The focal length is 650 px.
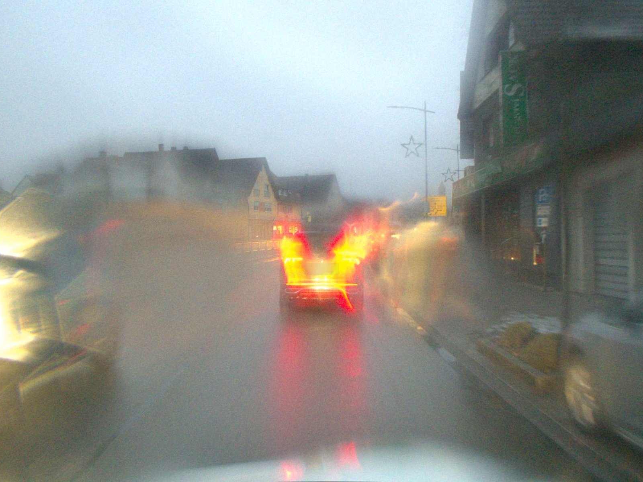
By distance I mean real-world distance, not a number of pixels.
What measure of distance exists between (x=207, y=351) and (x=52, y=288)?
115 inches

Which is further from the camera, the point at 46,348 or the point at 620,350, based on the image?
the point at 46,348

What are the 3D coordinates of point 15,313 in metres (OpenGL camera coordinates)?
(-2.43, -0.55, -5.18)

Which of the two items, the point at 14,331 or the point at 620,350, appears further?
the point at 14,331

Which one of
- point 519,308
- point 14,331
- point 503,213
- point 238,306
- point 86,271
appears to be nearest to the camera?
point 14,331

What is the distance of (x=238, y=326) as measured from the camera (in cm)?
1096

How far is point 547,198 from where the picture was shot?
16137mm

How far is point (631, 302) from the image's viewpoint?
4326 mm

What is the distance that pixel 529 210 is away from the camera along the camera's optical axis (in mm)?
16254

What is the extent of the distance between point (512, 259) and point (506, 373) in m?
17.1

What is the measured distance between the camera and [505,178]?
7.81 m

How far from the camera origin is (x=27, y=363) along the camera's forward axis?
5169mm

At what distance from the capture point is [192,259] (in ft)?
87.3

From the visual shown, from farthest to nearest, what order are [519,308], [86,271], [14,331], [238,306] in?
[238,306], [519,308], [86,271], [14,331]

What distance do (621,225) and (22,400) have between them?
12.5 meters

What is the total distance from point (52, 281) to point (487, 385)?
14.7ft

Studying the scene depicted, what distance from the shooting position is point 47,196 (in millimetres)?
71222

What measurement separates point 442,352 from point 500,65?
3725 millimetres

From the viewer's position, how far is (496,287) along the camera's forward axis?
17112 millimetres

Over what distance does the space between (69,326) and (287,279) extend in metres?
6.99

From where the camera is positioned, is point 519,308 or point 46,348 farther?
point 519,308

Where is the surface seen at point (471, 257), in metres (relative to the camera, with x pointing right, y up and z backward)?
(6.34, -0.67, -27.44)

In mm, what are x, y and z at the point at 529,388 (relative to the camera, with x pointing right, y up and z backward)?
(2102, -1418, -6538)
